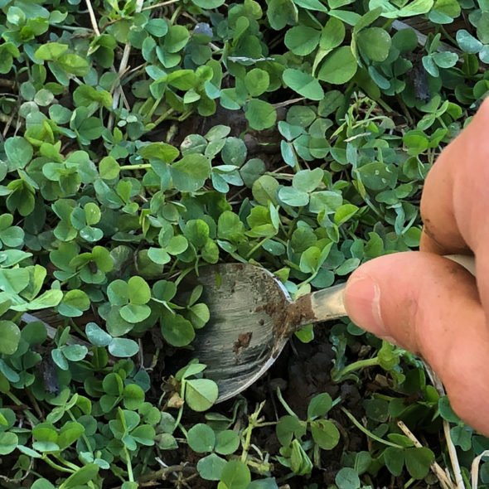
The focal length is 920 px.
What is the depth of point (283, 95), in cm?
32.3
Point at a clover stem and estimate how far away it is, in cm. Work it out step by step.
Position in the image: (367, 431)
Endpoints: (341, 409), (403, 447)
Apparent size = √((403 − 341)² + (447 − 409)²) = 73 px
True size ≈ 2.2 cm
Depth = focal length × true size / apparent size = 920 × 2.2 / 73 = 27.7 cm
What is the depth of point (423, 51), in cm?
32.2
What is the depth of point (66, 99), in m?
0.311
